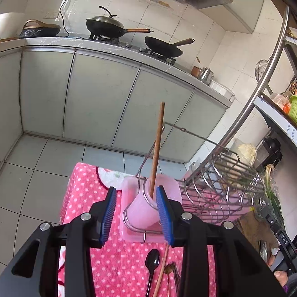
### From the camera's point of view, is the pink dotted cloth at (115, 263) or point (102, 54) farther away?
Point (102, 54) lies farther out.

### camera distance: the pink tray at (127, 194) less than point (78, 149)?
Yes

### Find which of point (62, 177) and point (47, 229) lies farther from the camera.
Point (62, 177) lies farther out.

